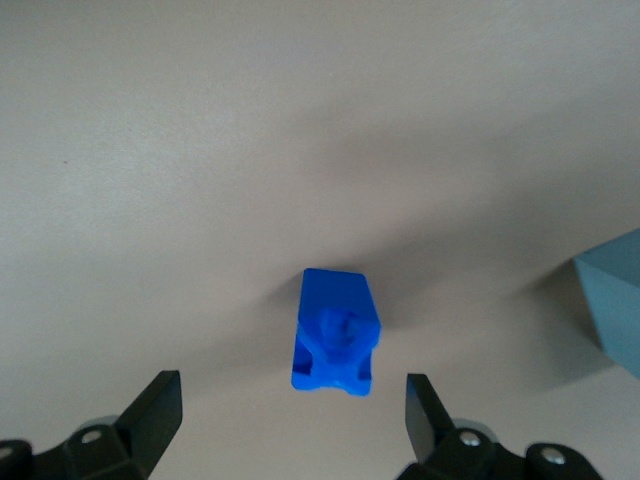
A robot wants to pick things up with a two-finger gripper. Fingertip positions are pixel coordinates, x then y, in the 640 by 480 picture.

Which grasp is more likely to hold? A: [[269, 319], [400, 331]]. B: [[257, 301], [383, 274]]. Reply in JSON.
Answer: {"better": "A", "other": "slips"}

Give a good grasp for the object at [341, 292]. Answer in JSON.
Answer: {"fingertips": [[277, 334], [388, 345]]}

